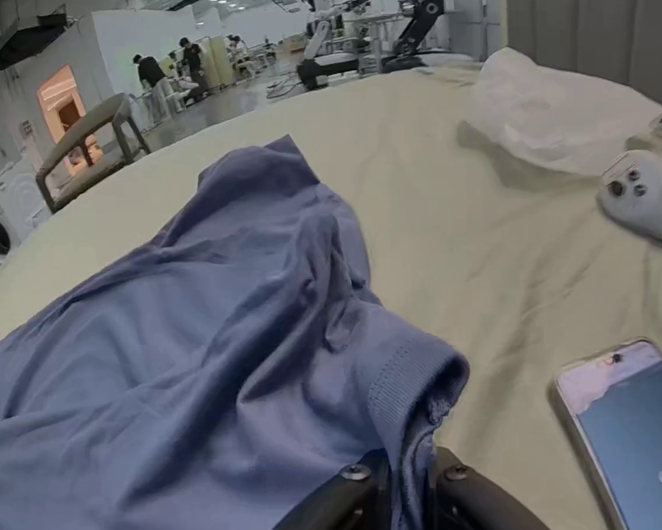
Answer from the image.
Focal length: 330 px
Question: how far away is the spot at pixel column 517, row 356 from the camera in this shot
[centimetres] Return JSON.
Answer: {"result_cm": 15.2}

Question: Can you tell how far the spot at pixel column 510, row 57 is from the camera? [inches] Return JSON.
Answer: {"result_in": 13.7}

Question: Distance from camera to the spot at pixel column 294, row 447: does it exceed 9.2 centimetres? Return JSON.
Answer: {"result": true}

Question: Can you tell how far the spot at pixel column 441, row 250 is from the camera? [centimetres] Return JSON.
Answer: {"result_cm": 23.0}

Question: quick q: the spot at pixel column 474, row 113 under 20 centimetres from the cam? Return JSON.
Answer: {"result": false}

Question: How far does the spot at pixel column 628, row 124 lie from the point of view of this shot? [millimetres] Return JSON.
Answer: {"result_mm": 256}

